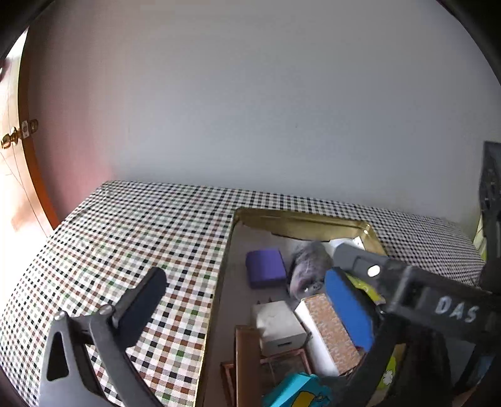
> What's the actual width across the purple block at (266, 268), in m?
0.040 m
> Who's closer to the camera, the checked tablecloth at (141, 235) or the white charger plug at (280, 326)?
the white charger plug
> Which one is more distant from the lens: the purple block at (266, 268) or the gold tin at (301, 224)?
the gold tin
